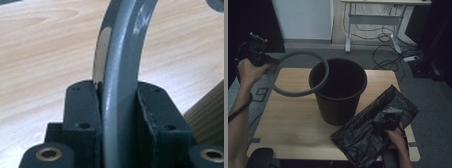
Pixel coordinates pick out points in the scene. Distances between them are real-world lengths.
The distance separating pixel column 168, row 75 and pixel column 120, row 92 is roughly 39.1 cm.
Judging by eye, pixel column 86, row 137 is 7.8 cm from the camera.
Relative to the camera, pixel column 190, row 33 sits at a depth of 52.7 cm.
In this photo, of pixel column 120, row 92 and pixel column 168, row 75, the more distant one is pixel column 168, row 75.
From where the picture was taken, pixel column 81, row 101 is about 9.5 cm away.
Pixel column 223, row 2 lies at roughly 59.4 cm from the camera.
